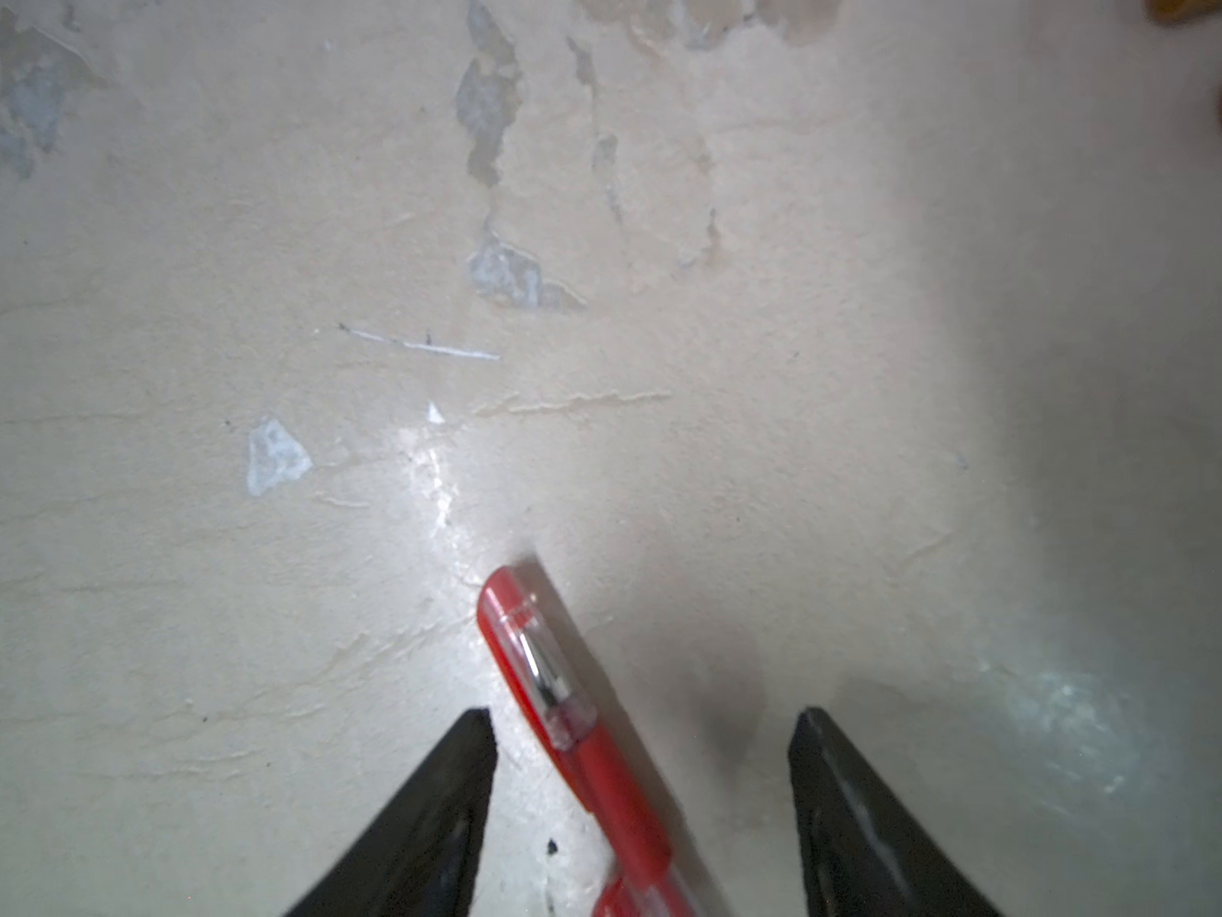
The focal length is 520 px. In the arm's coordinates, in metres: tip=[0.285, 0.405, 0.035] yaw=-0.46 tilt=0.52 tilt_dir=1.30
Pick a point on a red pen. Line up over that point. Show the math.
Red pen: pixel (552, 701)
Spot straight below the gripper: (647, 702)
Gap right in the image ≈ -0.019 m
Gap up in the image ≈ 0.003 m
Image right, in the arm's axes = (cos(yaw), sin(yaw)) = (cos(-0.46), sin(-0.46)) = (0.896, -0.444)
Image up, in the arm's axes = (-sin(yaw), cos(yaw)) = (0.444, 0.896)
Move = gap right · image right + gap up · image up = -0.019 · (0.896, -0.444) + 0.003 · (0.444, 0.896) = (-0.016, 0.011) m
Goal = tip + move = (0.285, 0.405) + (-0.016, 0.011) = (0.269, 0.416) m
Distance to move = √((-0.016)² + 0.011²) = 0.019 m
Lined up to begin with (within 0.02 m)? 0.019 < 0.02, so yes
